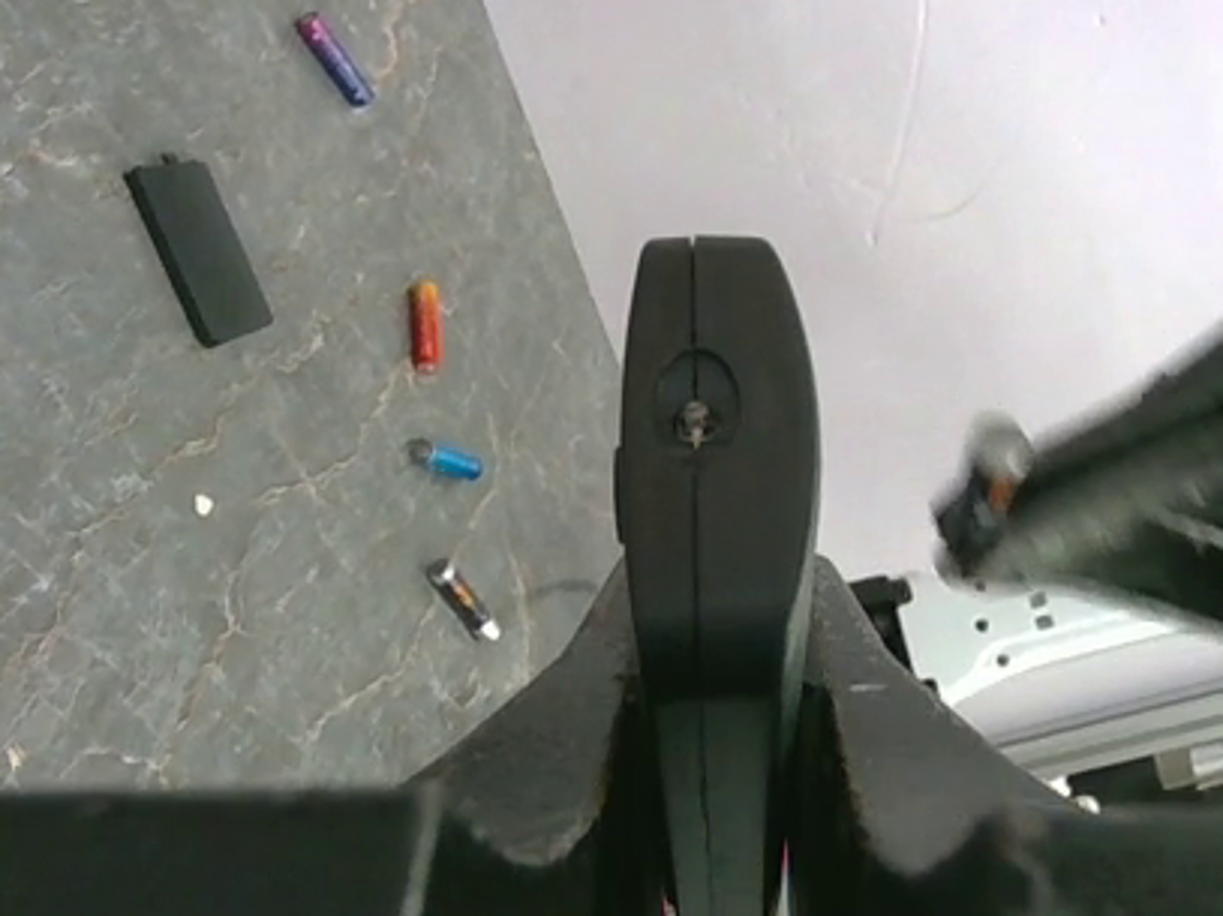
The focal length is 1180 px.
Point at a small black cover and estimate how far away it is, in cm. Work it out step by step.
Position in the image: (175, 190)
Edges: (162, 163), (239, 339)
Size in the image = sqrt((239 - 162)**2 + (339 - 163)**2) = 192 px
True size ~ 5.8 cm
Distance = focal length * true size / size in the image = 1180 * 5.8 / 192 = 35.6 cm
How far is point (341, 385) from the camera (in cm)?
43.2
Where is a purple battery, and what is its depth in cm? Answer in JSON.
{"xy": [317, 31], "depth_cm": 48.5}
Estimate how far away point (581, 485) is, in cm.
65.2
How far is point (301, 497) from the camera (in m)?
0.386
